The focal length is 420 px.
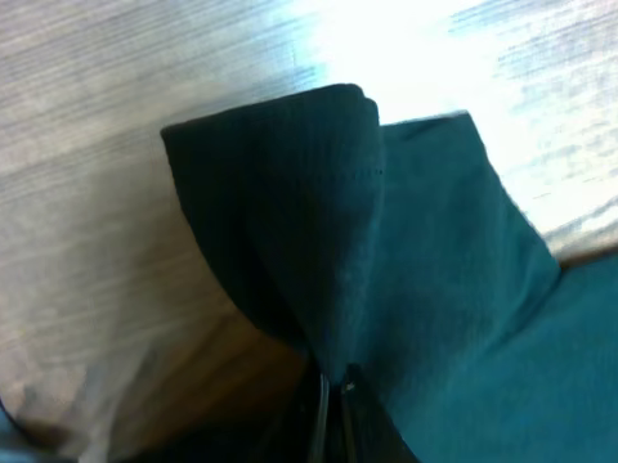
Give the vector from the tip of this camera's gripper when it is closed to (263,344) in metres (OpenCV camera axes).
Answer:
(-0.027, 0.019, 0.105)

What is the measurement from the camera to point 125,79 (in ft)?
0.577

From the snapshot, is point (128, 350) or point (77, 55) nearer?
point (77, 55)

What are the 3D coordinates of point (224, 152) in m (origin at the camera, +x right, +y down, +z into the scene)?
(-0.031, -0.029, 0.158)

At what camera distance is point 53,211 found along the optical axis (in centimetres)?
18.6

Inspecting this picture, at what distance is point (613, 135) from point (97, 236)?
0.238m

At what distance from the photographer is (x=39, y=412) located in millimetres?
204

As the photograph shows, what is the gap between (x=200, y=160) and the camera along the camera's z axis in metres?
0.162

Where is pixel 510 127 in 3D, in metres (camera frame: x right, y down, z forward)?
(0.091, -0.047, 0.182)

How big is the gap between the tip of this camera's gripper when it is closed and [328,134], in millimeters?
88

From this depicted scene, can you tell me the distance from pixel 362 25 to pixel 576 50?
9.6 cm

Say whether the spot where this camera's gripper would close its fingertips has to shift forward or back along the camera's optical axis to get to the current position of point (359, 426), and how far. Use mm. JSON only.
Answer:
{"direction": "back", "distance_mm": 32}

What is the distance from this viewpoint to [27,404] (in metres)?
0.203

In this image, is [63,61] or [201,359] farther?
[201,359]

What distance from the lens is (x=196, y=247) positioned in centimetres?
19.0

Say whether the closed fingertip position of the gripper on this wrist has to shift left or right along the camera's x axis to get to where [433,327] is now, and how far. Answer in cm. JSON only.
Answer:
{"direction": "right", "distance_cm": 5.1}

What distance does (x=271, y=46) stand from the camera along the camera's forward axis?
0.174 meters

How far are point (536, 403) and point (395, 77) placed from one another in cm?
17.4

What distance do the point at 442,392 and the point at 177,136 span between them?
6.38 inches

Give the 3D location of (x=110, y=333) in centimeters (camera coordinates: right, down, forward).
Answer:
(-9.1, 4.7, 19.7)

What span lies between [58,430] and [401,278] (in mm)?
178

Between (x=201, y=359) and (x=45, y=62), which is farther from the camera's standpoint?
(x=201, y=359)

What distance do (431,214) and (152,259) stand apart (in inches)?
4.96

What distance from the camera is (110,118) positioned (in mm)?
179

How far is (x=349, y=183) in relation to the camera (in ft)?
0.494
